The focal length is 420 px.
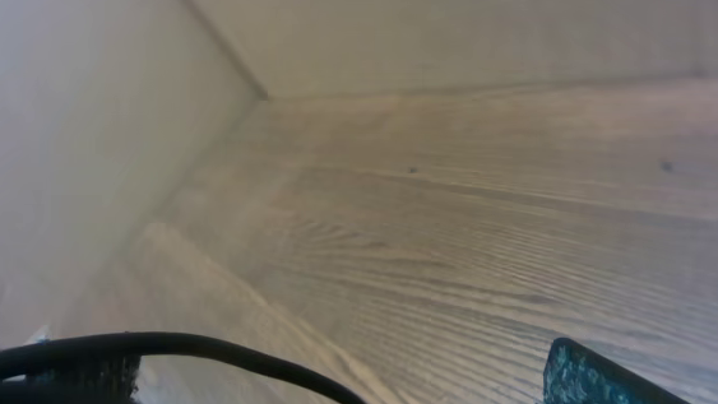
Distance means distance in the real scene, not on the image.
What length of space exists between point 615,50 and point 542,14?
3.10 inches

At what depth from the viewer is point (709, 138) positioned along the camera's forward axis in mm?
339

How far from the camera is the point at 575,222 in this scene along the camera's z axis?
0.354 m

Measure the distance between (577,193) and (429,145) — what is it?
20.3 centimetres

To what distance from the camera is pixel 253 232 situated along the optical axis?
0.631m

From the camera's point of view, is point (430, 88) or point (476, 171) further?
point (430, 88)

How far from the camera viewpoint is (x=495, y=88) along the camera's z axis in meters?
0.534

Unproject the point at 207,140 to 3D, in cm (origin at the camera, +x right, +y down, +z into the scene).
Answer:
(-36.4, -14.7, 98.2)

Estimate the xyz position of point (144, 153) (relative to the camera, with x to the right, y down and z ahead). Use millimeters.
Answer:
(-475, -107, 900)

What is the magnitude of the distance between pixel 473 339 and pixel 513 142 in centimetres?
22.6

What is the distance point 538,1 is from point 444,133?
0.571ft

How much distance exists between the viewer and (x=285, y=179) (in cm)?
68.7

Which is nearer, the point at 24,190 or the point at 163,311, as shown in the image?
the point at 163,311

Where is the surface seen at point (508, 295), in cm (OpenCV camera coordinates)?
(12.3, 7.7, 34.4)

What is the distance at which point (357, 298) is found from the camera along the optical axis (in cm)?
43.1

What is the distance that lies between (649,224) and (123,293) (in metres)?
0.803

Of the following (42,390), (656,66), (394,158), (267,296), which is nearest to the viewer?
(42,390)

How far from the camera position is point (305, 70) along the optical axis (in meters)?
0.798

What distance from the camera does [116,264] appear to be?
33.86 inches

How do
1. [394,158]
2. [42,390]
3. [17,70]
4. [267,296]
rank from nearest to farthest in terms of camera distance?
1. [42,390]
2. [267,296]
3. [394,158]
4. [17,70]

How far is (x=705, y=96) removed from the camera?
36.5 cm

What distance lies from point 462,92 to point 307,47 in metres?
0.310

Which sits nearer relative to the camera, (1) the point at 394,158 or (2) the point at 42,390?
(2) the point at 42,390
